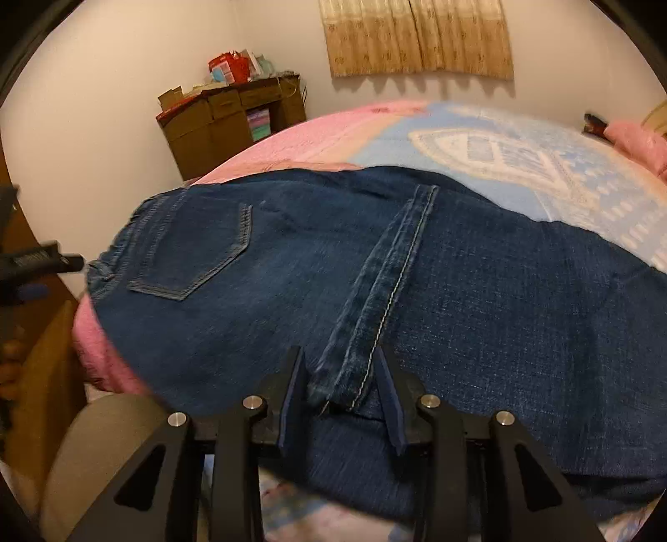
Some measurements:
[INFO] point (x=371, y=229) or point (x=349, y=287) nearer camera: point (x=349, y=287)
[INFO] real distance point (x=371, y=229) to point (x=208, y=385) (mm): 142
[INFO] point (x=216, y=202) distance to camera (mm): 215
